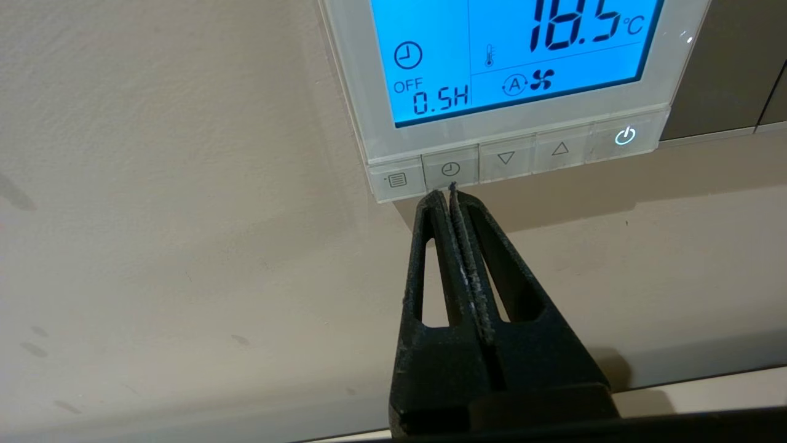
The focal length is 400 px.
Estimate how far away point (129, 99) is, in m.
0.13
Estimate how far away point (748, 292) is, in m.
0.22
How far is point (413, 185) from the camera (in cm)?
11.3
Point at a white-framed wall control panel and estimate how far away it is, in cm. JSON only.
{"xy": [676, 37], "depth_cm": 9.1}
